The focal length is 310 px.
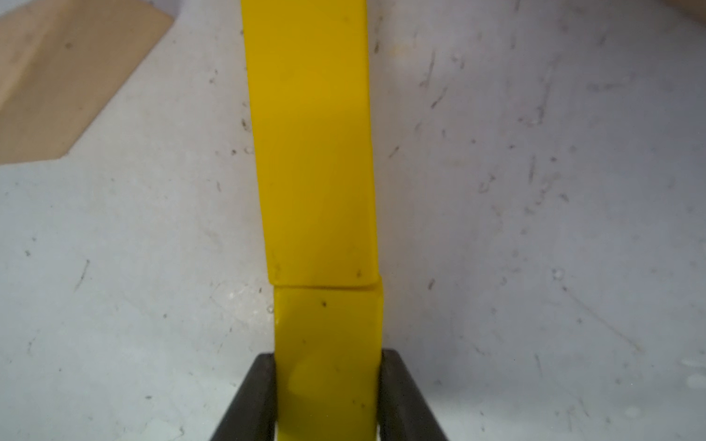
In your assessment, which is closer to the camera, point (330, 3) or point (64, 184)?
point (330, 3)

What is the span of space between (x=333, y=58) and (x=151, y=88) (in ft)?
0.20

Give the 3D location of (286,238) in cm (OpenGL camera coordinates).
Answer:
(-1.7, -0.4, -8.1)

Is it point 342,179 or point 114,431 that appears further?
point 114,431

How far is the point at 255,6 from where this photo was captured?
69 mm

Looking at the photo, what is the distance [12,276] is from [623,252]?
0.20 meters

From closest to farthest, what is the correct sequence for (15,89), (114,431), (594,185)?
(15,89) → (594,185) → (114,431)

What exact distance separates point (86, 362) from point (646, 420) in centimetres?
18.6

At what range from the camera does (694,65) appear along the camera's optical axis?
83 millimetres

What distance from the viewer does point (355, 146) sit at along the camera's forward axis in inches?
2.98

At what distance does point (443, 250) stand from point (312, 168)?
0.153 feet

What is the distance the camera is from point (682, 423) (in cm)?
10.6

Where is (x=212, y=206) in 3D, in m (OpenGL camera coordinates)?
(-0.046, 0.004, -0.097)

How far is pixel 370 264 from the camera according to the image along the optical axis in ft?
0.27

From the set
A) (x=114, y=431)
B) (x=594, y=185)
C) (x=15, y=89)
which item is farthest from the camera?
(x=114, y=431)

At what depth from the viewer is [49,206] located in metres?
0.10

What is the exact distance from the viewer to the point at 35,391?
119mm

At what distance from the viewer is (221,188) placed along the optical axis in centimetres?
9.6

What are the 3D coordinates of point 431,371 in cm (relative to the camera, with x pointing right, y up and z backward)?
(2.4, -4.4, -10.7)

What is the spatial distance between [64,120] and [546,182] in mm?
139

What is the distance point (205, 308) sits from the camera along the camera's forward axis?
106 millimetres

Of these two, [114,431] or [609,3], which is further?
[114,431]

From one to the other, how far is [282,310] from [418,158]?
0.179 feet
